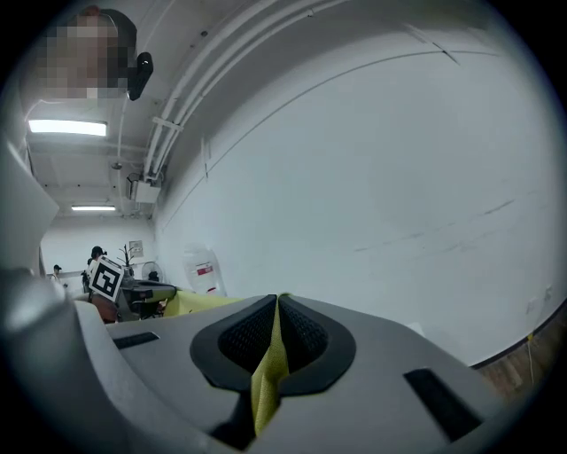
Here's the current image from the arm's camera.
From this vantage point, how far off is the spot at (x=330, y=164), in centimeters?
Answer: It's roughly 66.3 centimeters from the lens.
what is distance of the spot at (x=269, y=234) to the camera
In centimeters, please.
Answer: The depth is 88.3 centimeters.
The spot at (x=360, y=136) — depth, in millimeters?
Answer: Close to 570 millimeters.
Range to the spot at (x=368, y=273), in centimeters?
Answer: It's roughly 57.1 centimeters from the lens.
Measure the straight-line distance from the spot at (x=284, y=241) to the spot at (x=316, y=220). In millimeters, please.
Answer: Somewhere around 240 millimeters.
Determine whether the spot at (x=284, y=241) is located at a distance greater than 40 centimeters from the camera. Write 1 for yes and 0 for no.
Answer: 1
